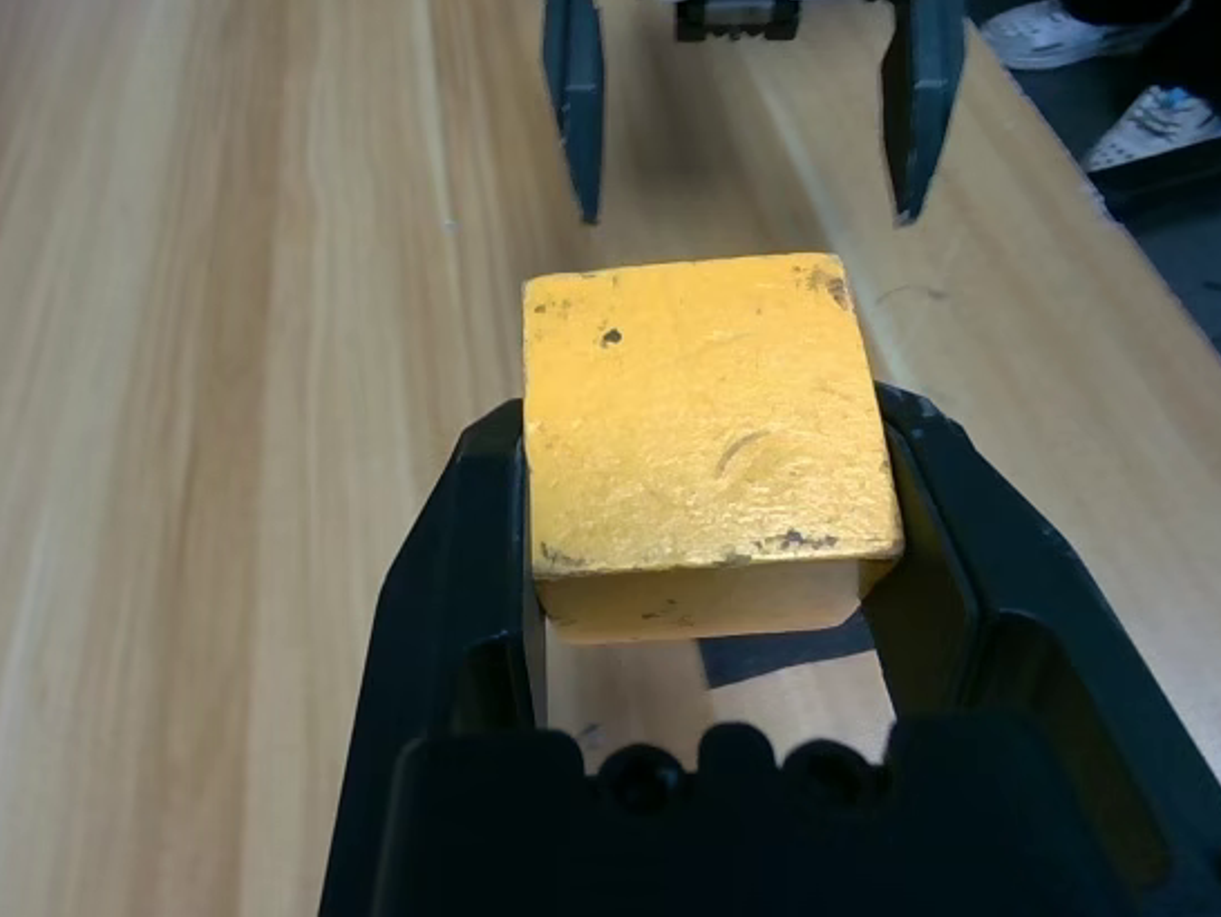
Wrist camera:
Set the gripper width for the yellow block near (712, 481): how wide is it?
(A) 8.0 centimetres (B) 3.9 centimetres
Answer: B
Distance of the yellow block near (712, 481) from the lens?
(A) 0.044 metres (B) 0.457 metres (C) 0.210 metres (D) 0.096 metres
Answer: D
